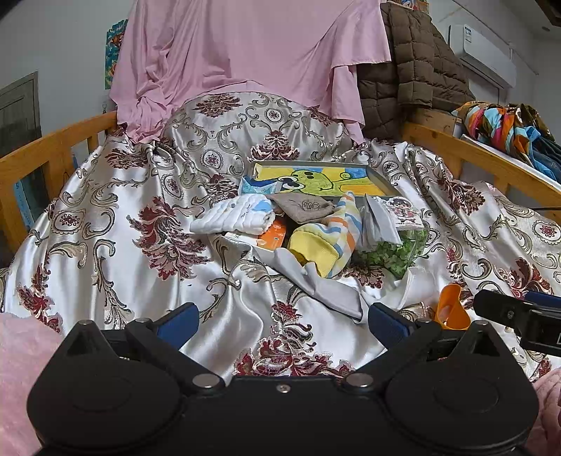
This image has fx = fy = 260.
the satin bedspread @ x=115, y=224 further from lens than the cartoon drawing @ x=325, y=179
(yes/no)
no

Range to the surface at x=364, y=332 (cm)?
28.2 centimetres

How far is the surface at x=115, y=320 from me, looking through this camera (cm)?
22.6 centimetres

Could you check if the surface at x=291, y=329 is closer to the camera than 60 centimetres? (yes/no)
yes

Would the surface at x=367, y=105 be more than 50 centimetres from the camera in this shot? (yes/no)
yes

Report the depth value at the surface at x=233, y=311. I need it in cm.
24.8 centimetres

